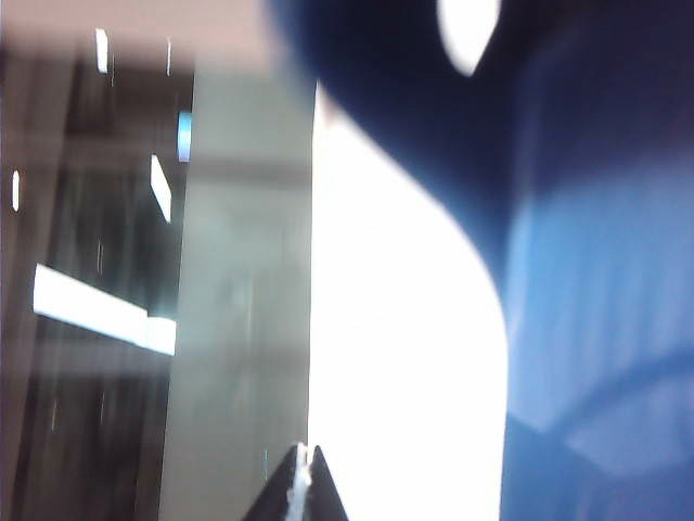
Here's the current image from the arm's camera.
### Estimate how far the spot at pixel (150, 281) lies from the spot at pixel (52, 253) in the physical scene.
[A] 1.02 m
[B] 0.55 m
[B]

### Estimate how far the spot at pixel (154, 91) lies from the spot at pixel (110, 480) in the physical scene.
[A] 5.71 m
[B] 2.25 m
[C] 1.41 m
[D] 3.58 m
[B]

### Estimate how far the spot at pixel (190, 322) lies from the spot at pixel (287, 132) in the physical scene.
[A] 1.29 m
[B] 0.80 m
[A]

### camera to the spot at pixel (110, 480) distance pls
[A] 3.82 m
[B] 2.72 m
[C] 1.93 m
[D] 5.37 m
[B]

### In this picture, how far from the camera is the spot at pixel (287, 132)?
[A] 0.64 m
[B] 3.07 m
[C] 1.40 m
[B]

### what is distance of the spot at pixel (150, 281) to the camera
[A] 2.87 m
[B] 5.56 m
[A]

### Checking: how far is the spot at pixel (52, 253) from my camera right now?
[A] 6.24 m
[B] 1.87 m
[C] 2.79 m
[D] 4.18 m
[C]

